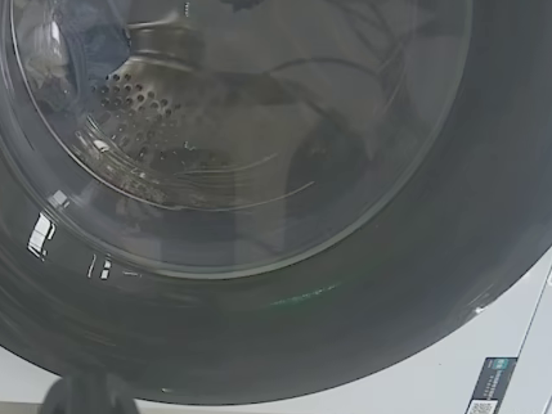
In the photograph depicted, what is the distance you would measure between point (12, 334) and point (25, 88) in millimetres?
170

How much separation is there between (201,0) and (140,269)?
0.18 metres

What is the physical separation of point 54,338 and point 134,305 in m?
0.06

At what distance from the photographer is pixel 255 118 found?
0.43 meters

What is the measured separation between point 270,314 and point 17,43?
0.25 meters

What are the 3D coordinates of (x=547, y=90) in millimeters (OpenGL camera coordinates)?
(138, 59, -381)

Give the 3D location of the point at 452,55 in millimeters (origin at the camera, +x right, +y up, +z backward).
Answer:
(96, 84, -402)

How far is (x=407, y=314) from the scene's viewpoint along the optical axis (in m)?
0.43

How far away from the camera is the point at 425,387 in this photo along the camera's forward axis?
1.662 feet

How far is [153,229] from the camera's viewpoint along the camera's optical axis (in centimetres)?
44.3

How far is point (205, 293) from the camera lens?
0.43 m

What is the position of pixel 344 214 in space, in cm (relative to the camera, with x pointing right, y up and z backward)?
(4.2, -0.6, -43.2)

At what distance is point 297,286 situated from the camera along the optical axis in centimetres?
43.0

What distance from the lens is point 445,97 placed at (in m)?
0.41

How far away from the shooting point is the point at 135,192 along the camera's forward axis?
0.44m

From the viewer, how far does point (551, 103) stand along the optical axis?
382 millimetres

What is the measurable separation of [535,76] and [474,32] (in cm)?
4.1

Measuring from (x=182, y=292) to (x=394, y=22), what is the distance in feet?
0.68
